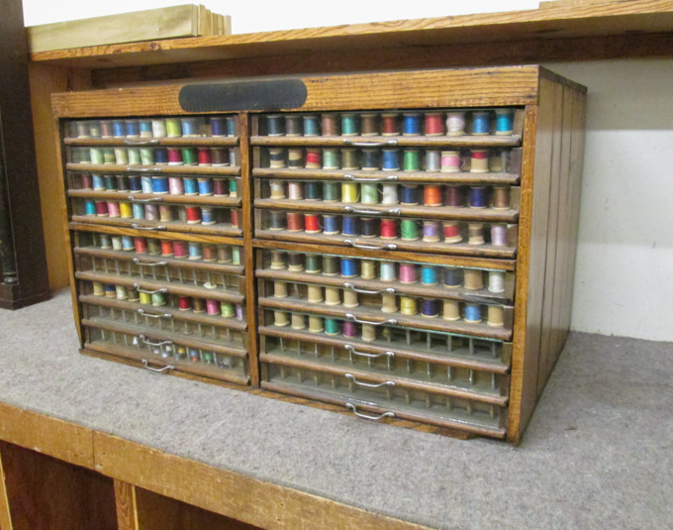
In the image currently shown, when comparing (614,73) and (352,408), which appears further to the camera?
(614,73)

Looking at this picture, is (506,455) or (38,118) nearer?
(506,455)

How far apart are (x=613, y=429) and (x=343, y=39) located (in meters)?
0.93

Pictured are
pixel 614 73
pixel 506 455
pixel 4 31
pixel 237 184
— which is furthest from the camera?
pixel 4 31

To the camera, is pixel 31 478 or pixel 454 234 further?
pixel 31 478

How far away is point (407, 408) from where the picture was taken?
102cm

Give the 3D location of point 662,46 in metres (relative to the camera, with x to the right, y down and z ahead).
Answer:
(0.68, -0.45, 1.23)

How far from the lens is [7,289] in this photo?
1638 millimetres

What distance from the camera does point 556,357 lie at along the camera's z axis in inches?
50.3

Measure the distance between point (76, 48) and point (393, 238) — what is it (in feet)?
3.47

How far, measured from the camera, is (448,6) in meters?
1.37

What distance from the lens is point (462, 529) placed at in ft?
2.51

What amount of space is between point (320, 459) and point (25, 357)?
2.58ft

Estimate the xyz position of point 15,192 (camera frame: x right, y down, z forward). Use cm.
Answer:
(-86, -19, 159)

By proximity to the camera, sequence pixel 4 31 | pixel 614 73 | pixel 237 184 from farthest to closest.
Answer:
pixel 4 31 → pixel 614 73 → pixel 237 184

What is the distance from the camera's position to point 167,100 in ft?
3.66

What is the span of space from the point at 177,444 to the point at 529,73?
0.78 metres

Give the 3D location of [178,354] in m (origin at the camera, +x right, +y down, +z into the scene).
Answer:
(-0.33, 0.19, 1.24)

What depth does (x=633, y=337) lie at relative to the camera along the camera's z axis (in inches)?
55.8

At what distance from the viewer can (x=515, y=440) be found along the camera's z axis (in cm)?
95

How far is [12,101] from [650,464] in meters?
1.66

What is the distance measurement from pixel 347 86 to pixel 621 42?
0.69 meters

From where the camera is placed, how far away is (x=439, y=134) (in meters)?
0.93
